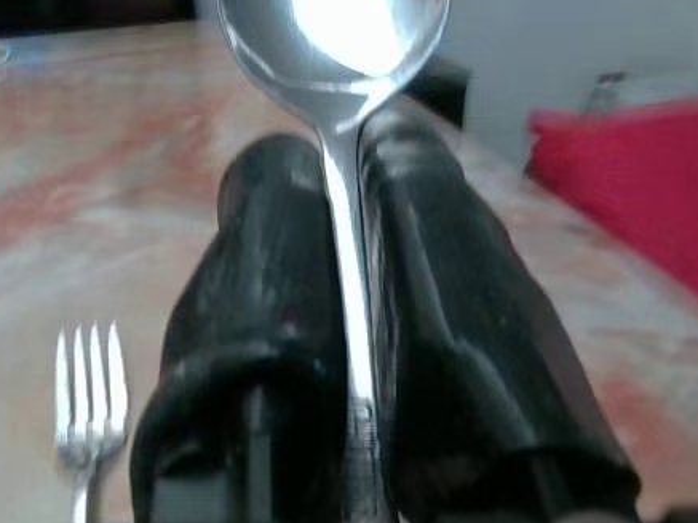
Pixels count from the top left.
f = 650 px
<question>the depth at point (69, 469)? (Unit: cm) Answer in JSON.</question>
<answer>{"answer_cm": 18.6}</answer>
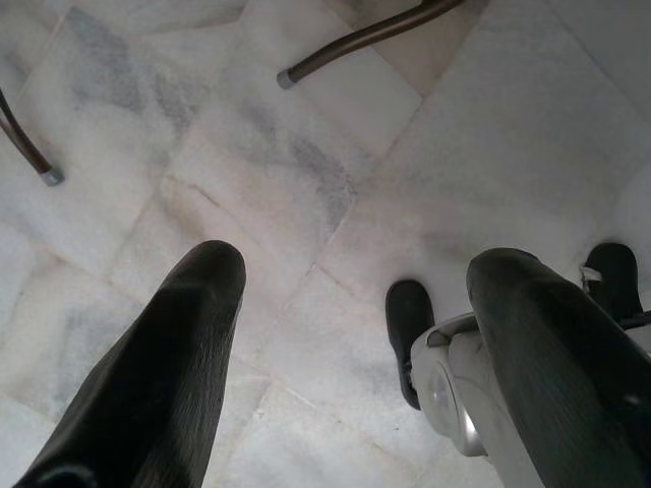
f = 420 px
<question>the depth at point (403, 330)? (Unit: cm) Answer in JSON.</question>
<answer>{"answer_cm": 57.4}</answer>
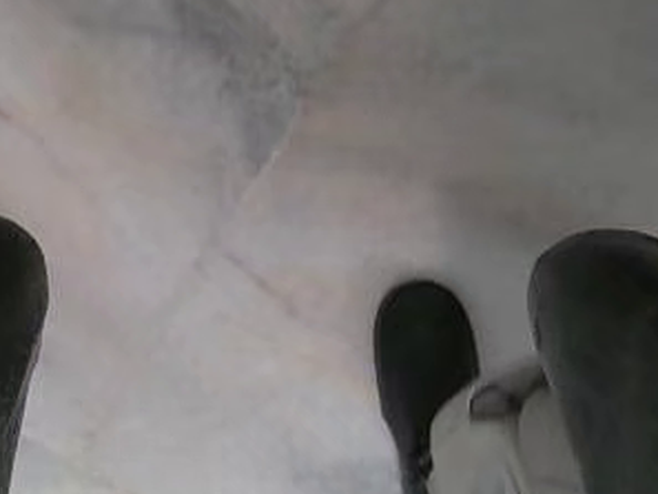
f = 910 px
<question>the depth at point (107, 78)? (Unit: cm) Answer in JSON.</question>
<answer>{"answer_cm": 62.2}</answer>
